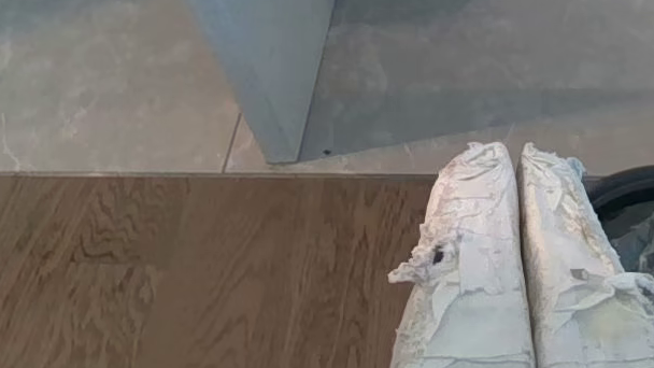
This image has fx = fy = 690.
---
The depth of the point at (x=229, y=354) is eighty-two centimetres.
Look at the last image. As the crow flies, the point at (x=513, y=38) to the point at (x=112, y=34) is sixty-four centimetres.
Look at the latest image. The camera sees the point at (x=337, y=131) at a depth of ninety-seven centimetres.
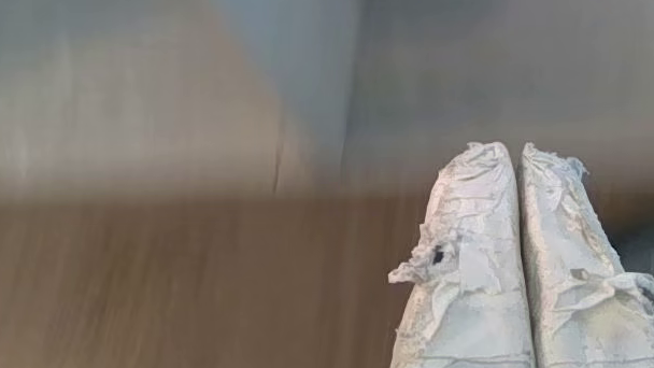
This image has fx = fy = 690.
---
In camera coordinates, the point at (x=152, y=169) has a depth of one hundred eleven centimetres.
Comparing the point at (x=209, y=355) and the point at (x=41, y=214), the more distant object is the point at (x=41, y=214).
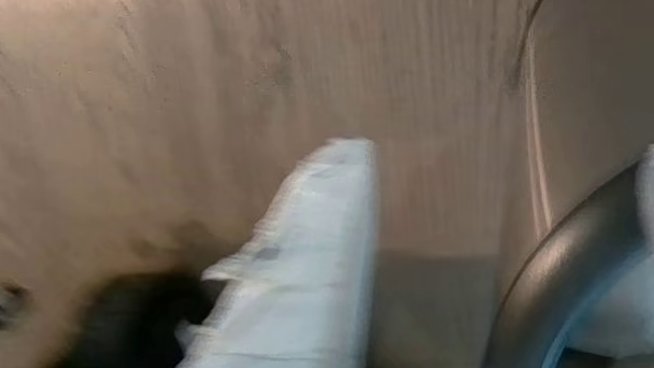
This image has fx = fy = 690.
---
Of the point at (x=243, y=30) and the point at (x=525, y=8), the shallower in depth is the point at (x=525, y=8).
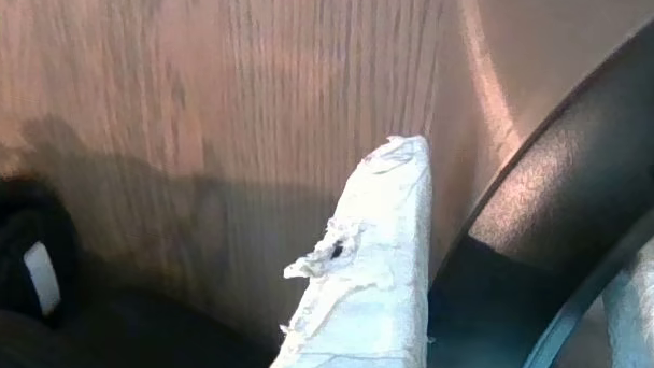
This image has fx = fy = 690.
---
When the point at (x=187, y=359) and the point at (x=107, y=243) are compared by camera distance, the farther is the point at (x=107, y=243).
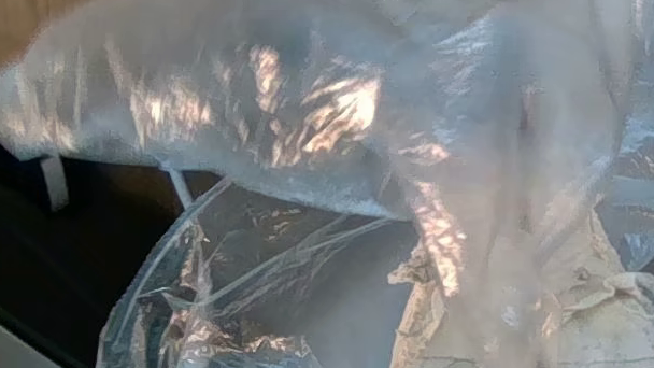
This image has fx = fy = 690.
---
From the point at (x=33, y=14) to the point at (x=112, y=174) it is fifteen centimetres.
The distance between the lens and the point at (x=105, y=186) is seventy centimetres.
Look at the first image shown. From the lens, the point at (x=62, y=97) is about one hundred fourteen centimetres away.
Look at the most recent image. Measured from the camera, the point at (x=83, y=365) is forty-six centimetres away.
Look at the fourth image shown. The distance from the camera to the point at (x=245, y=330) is fifty-eight centimetres.
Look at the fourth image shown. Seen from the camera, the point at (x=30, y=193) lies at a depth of fifty-three centimetres.
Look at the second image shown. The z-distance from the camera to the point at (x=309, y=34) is ninety-three centimetres.
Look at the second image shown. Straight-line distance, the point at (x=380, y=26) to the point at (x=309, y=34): twenty-one centimetres.
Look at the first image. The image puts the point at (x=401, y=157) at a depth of ninety-two centimetres.
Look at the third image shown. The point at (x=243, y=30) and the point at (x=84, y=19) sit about thirteen centimetres from each other.
